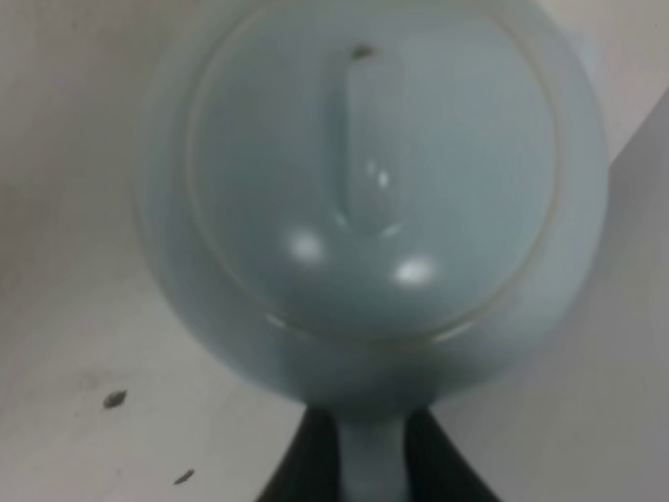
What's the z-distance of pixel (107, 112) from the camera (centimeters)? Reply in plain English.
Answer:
That's 20.0 centimetres.
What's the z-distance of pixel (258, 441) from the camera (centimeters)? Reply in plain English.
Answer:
That's 38.6 centimetres.
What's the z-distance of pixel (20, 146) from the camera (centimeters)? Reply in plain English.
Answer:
That's 19.2 centimetres.
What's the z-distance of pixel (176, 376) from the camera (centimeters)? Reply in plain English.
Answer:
That's 30.1 centimetres.
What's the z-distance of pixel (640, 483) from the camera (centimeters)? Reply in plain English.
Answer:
That's 45.9 centimetres.
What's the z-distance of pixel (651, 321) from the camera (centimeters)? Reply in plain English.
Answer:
That's 45.2 centimetres.
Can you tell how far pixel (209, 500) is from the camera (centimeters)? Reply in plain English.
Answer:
Roughly 39.9 centimetres from the viewpoint.
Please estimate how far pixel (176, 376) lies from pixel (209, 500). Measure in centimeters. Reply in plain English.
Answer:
Looks like 13.0 centimetres.
